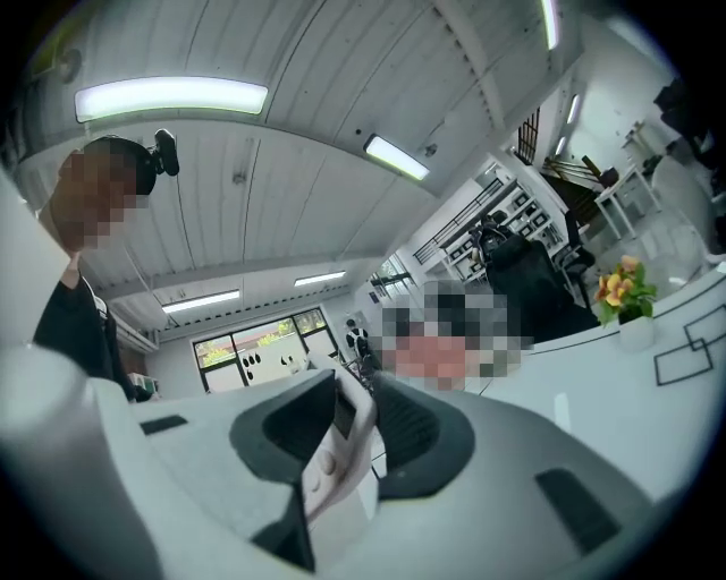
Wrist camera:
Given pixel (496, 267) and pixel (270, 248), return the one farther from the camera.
Pixel (270, 248) is further away.
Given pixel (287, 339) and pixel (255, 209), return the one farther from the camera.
Pixel (287, 339) is further away.
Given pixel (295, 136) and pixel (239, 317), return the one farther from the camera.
Pixel (239, 317) is further away.
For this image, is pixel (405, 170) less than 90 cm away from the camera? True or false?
false
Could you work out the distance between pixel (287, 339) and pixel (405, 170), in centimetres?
Looks like 441 cm.
